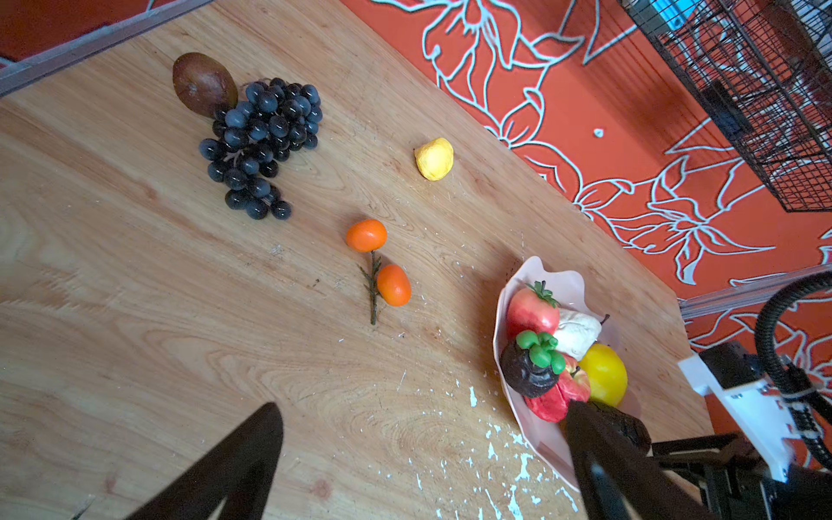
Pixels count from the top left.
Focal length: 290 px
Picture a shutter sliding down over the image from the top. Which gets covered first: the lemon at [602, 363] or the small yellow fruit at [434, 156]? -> The small yellow fruit.
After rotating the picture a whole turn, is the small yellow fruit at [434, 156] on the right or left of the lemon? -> Left.
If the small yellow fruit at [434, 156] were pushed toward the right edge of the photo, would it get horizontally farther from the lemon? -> No.
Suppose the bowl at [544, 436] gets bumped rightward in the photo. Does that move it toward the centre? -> No.
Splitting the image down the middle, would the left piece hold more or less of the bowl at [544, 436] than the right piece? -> Less.
